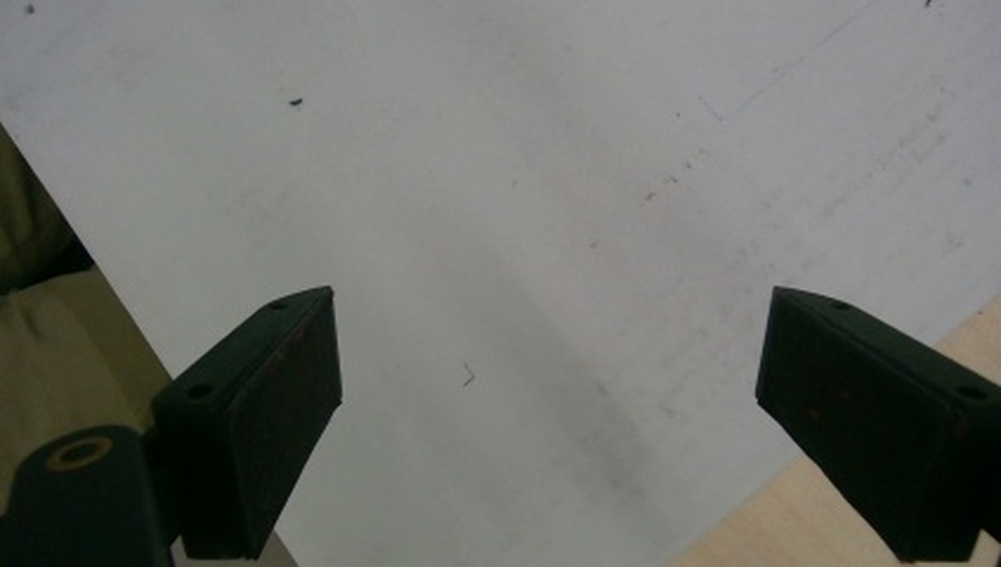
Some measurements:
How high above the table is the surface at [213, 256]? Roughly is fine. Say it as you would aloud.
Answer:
Zero centimetres
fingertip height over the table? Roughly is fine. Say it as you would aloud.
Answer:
Ten centimetres
